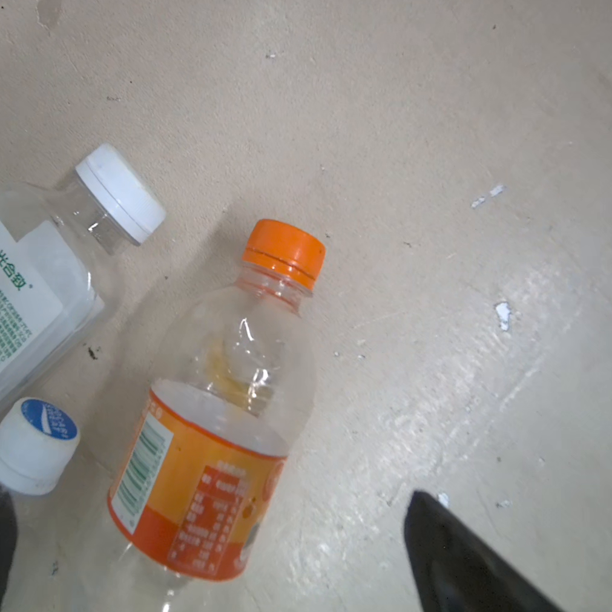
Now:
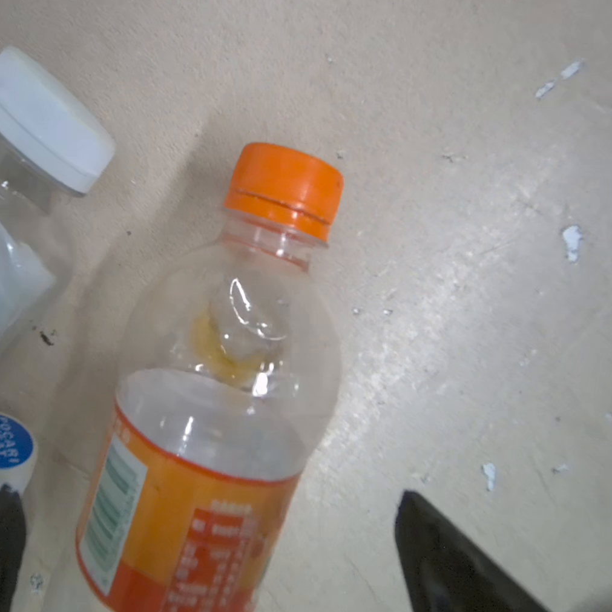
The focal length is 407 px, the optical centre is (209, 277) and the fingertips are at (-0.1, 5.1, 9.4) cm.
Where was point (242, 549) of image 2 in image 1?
[236, 505]
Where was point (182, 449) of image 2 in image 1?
[199, 422]
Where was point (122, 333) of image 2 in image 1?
[156, 349]
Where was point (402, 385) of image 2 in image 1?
[371, 418]
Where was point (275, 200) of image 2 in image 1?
[277, 257]
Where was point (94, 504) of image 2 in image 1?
[127, 468]
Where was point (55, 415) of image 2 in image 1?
[91, 416]
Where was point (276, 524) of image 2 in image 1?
[264, 496]
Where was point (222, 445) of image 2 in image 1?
[227, 426]
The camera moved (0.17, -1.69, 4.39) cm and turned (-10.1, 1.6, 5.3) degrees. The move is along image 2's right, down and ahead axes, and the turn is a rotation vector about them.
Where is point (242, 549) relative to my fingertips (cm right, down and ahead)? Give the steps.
Same point in image 1: (236, 505)
Lens distortion: small
With the camera's turn undone = (236, 505) rotated by (10.1, -1.6, -5.3) degrees = (239, 416)
Parallax in y = 416 − 549 = -133 px
Pixels from centre = 416 − 277 = 139 px
Depth = (focal length × move down − pixels from centre × move ahead) / parallax = (407 × (-1.69) − 139 × 4.39) / (-133) = (-687.83 − 610.21) / (-133) = -1298.04 / (-133) = 9.8 cm
Right of the camera ≈ 0.8 cm
Down from the camera ≈ 6.1 cm
Offset = (right, down, depth) − fingertips = (0.8, 6.1, 9.8) − (-0.1, 5.1, 9.4) = (0.9, 1.0, 0.4) cm
Between the fingers? maybe
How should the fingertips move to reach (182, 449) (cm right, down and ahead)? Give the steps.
Same point in image 1: (199, 422)
Lens distortion: small
With the camera's turn undone = (199, 422) rotated by (10.1, -1.6, -5.3) degrees = (198, 346)
Parallax in y = 346 − 449 = -103 px
Pixels from centre = 346 − 277 = 69 px
Depth = (focal length × move down − pixels from centre × move ahead) / parallax = (407 × (-1.69) − 69 × 4.39) / (-103) = (-687.83 − 302.91) / (-103) = -990.74 / (-103) = 9.6 cm
Right of the camera ≈ -0.6 cm
Down from the camera ≈ 3.8 cm
Offset = (right, down, depth) − fingertips = (-0.6, 3.8, 9.6) − (-0.1, 5.1, 9.4) = (-0.5, -1.3, 0.2) cm
Between the fingers? maybe
